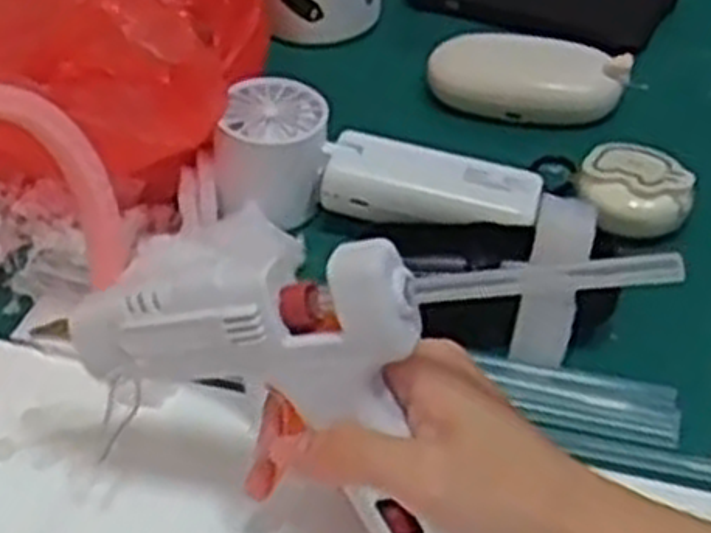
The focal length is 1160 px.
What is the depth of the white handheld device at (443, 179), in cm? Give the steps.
Opposite edges: (324, 166), (538, 215)
Actual size ≈ 10.1 cm
Size in the image = √((538 − 324)² + (215 − 166)²) = 220 px
Depth = focal length × actual size ÷ size in the image = 1160 × 10.1 ÷ 220 = 53.3 cm
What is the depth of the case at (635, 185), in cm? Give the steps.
Opposite edges: (576, 191), (695, 191)
Actual size ≈ 5.5 cm
Size in the image = 695 − 576 = 119 px
Depth = focal length × actual size ÷ size in the image = 1160 × 5.5 ÷ 119 = 53.6 cm
